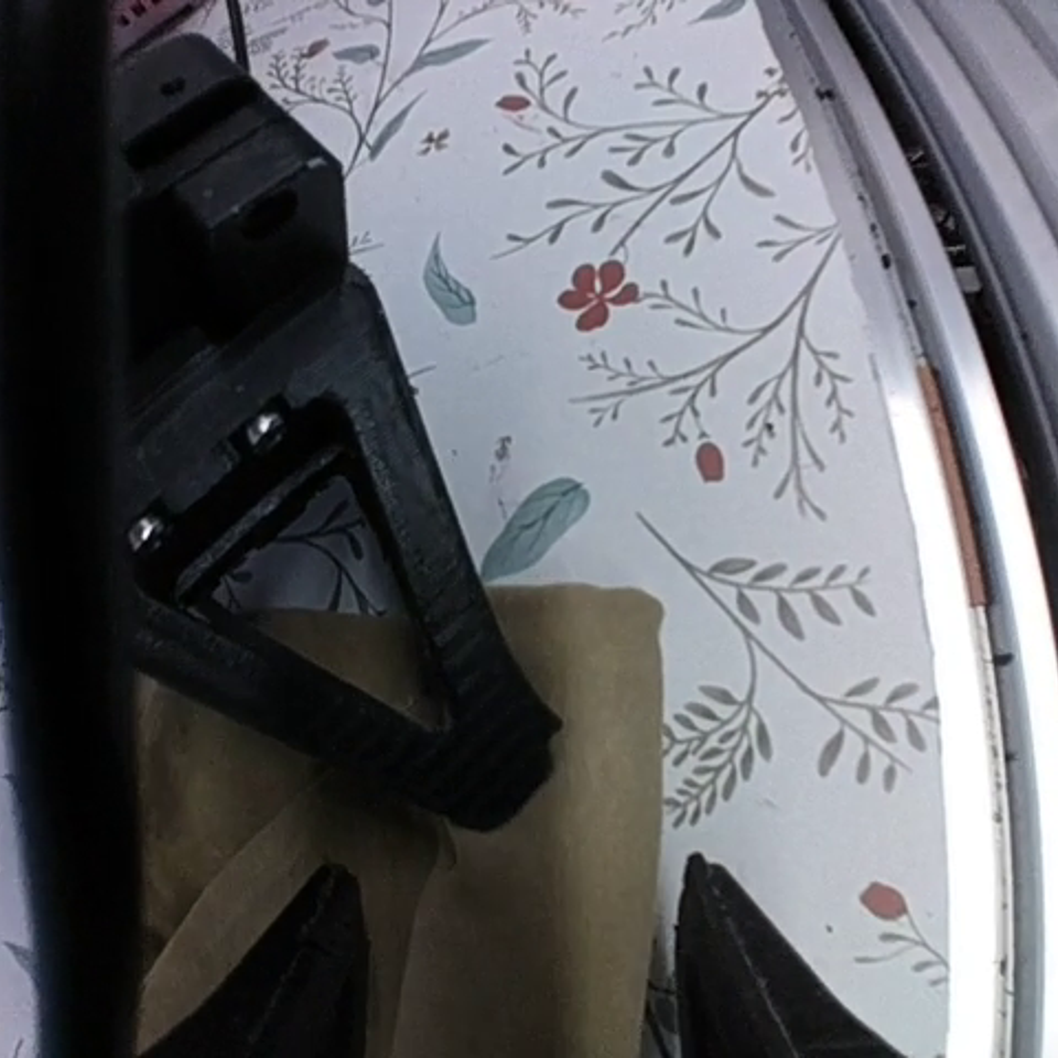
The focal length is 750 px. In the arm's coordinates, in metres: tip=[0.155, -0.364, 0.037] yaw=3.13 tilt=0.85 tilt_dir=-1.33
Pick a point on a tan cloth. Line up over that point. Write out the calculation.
Tan cloth: pixel (512, 935)
Going straight down, the gripper lands at: (564, 879)
Offset right in the image ≈ -0.009 m
Offset up in the image ≈ -0.011 m
Image right, in the arm's axes = (cos(yaw), sin(yaw)) = (cos(3.13), sin(3.13)) = (-1.000, 0.012)
Image up, in the arm's axes = (-sin(yaw), cos(yaw)) = (-0.012, -1.000)
Move = offset right * image right + offset up * image up = -0.009 * (-1.000, 0.012) + (-0.011) * (-0.012, -1.000) = (0.009, 0.011) m
New position = tip + move = (0.155, -0.364) + (0.009, 0.011) = (0.164, -0.353) m
Length of the move = sqrt(0.009^2 + 0.011^2) = 0.014 m
Lined up to begin with (within 0.02 m)? 0.014 < 0.02, so yes
